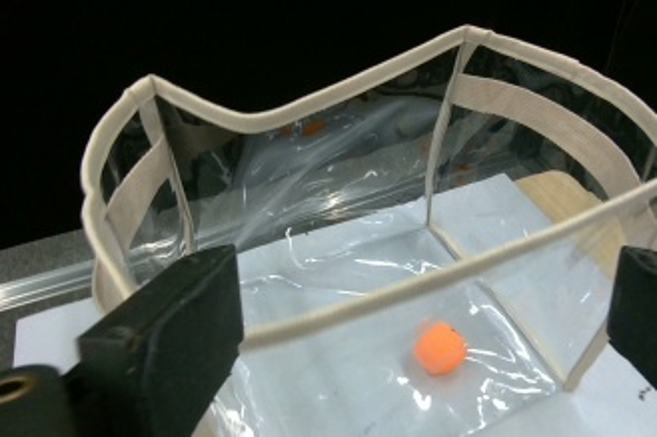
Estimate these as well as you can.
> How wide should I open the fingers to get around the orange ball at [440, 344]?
39 millimetres
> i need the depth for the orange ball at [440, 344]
360 millimetres
